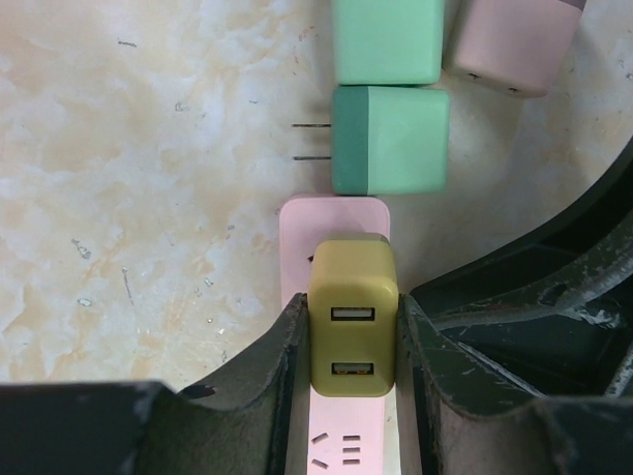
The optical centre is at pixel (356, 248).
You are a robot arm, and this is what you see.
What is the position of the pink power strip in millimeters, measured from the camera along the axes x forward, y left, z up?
196, 4, -75
